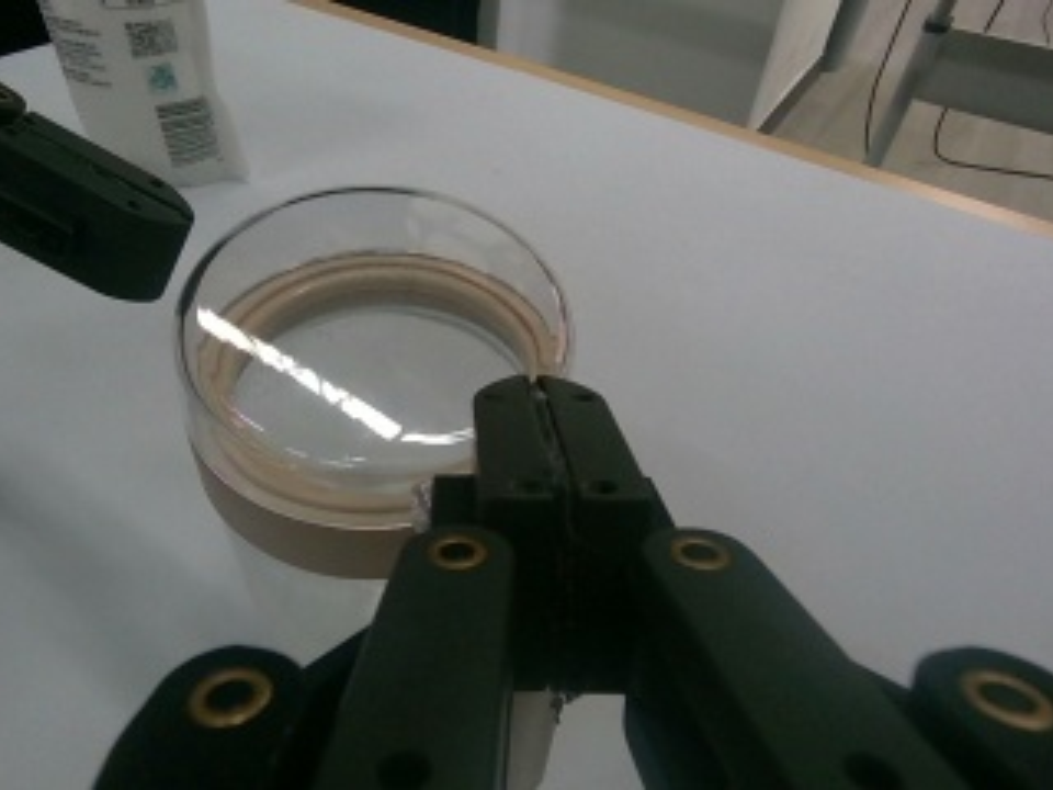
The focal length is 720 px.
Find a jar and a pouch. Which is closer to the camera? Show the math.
Jar: at (370, 353), depth ~ 14.3 cm
Pouch: at (139, 74), depth ~ 32.9 cm
Compare the depths: 14.3 < 32.9
Answer: jar
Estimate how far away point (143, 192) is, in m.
0.15
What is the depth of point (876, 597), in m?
0.22
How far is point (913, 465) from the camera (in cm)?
25.9
